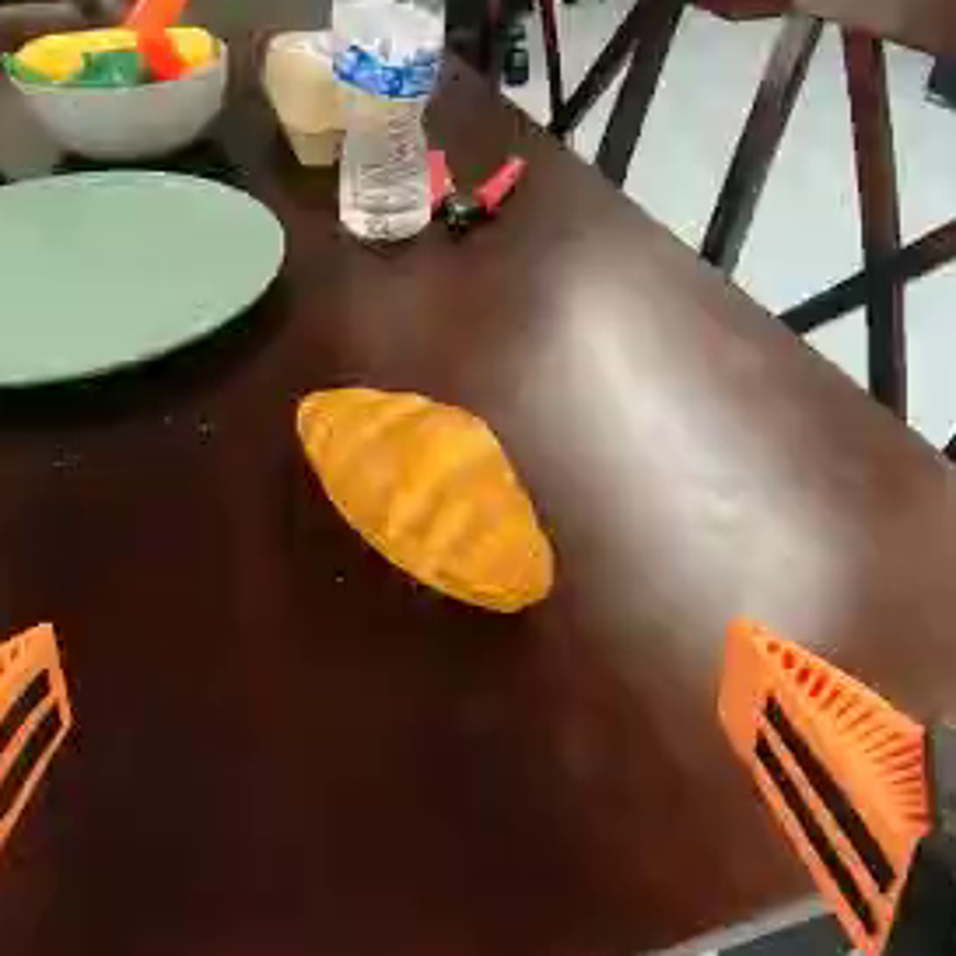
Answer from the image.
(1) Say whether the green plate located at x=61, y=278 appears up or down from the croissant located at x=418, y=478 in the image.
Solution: up
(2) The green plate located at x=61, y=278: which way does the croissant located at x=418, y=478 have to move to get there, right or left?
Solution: left
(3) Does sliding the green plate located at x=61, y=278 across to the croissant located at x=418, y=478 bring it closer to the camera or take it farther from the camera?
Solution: closer
